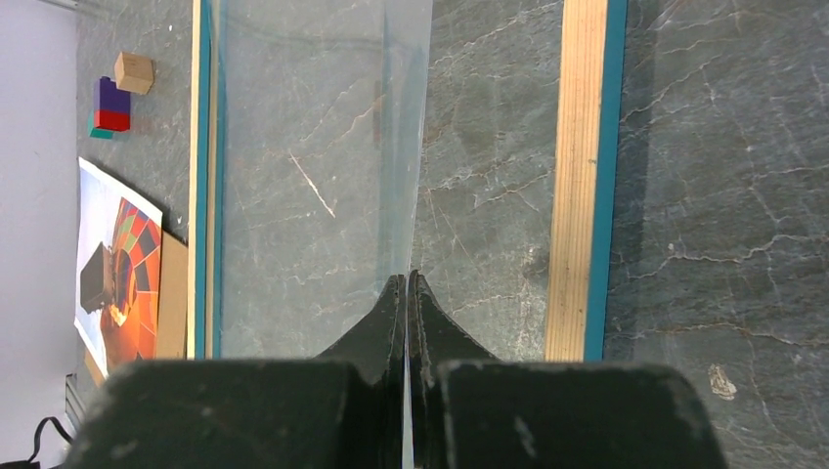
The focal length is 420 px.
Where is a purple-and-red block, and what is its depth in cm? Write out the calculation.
Position in the image: (110, 98)
Edge pixels: (111, 130), (112, 81)
Size in the image = sqrt((112 - 111)^2 + (130 - 81)^2) = 49 px
Physical size ≈ 6.0 cm
Depth = focal length * physical size / size in the image = 420 * 6.0 / 49 = 51.4 cm
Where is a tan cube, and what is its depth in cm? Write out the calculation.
Position in the image: (133, 65)
Edge pixels: (130, 91), (138, 54)
Size in the image = sqrt((138 - 130)^2 + (91 - 54)^2) = 38 px
Physical size ≈ 4.1 cm
Depth = focal length * physical size / size in the image = 420 * 4.1 / 38 = 45.3 cm
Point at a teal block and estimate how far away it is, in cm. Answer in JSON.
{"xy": [96, 132], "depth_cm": 57.2}
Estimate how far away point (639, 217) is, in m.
0.15
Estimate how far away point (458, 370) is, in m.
0.03
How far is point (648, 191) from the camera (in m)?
0.14
